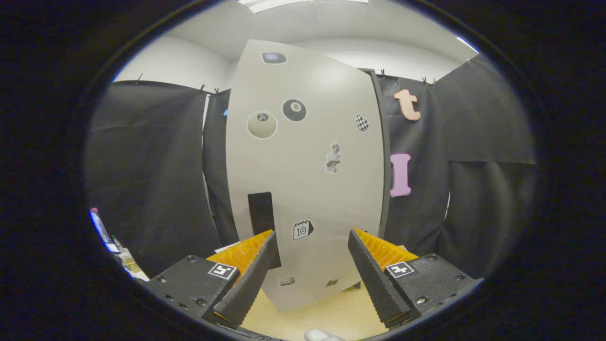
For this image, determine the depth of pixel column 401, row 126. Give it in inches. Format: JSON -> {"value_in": 33.5}
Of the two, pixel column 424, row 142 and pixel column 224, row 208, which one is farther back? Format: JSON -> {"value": "pixel column 224, row 208"}
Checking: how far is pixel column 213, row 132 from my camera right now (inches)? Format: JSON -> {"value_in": 40.7}
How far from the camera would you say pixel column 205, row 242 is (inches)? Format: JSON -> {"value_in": 35.7}
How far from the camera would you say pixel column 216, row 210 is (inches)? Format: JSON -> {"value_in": 41.0}
